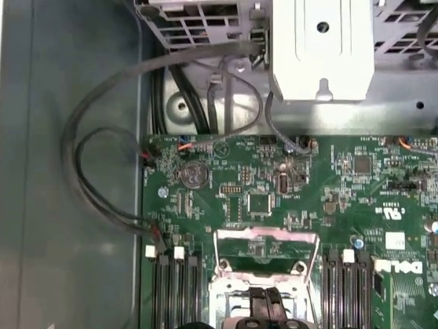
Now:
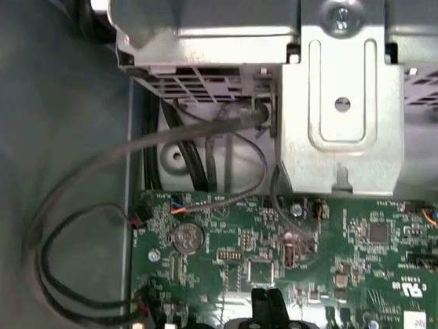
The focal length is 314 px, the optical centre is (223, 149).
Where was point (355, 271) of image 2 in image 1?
[343, 199]
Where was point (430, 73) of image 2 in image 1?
[397, 6]
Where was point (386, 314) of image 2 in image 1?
[370, 235]
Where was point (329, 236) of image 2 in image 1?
[319, 169]
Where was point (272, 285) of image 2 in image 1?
[269, 214]
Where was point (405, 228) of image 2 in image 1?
[385, 159]
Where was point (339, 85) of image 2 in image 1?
[320, 12]
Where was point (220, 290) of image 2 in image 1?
[222, 220]
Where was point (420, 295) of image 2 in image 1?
[399, 218]
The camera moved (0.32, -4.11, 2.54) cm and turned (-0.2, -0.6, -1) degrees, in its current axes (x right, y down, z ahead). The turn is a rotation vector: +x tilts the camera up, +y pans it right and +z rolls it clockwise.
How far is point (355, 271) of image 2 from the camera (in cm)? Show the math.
In image 1: (343, 199)
Lens distortion: small
Without the rotation = (343, 199) rotated by (0.2, 0.6, 1) degrees = (346, 200)
Parallax in y = 200 − 271 = -71 px
Pixels from centre = 200 − 149 = 51 px
Depth = (focal length × move down − pixels from centre × move ahead) / parallax = (314 × (-4.11) − 51 × 2.54) / (-71) = (-1290.54 − 129.54) / (-71) = -1420.08 / (-71) = 20.0 cm
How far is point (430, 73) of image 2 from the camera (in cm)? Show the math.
In image 1: (397, 6)
Lens distortion: small
Without the rotation = (397, 6) rotated by (0.2, 0.6, 1) degrees = (404, 7)
Parallax in y = 7 − 73 = -66 px
Pixels from centre = 7 − 149 = -142 px
Depth = (focal length × move down − pixels from centre × move ahead) / parallax = (314 × (-4.11) − (-142) × 2.54) / (-66) = (-1290.54 − (-360.68)) / (-66) = -929.86 / (-66) = 14.1 cm
